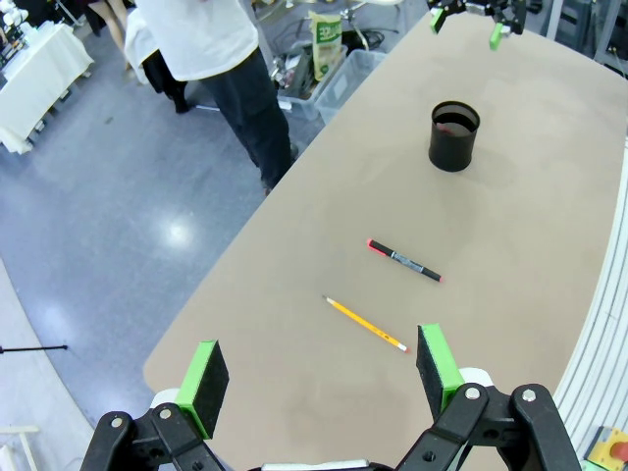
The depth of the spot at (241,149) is 1990 mm.
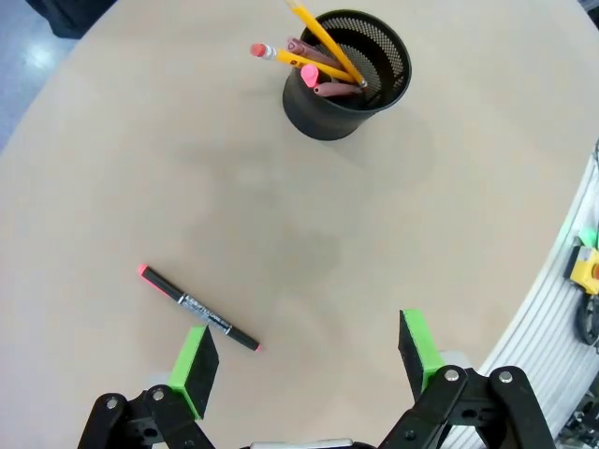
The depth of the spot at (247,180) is 304 mm.
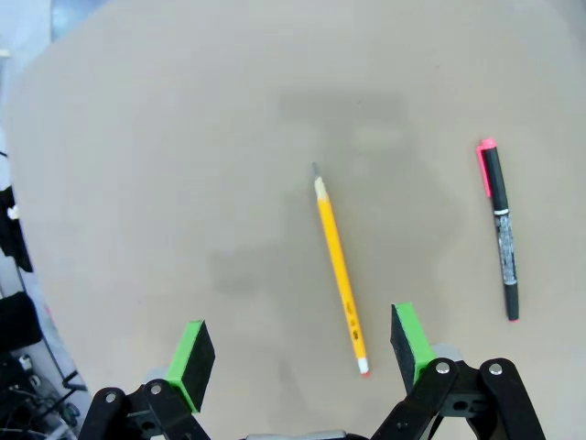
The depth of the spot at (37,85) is 243 mm.
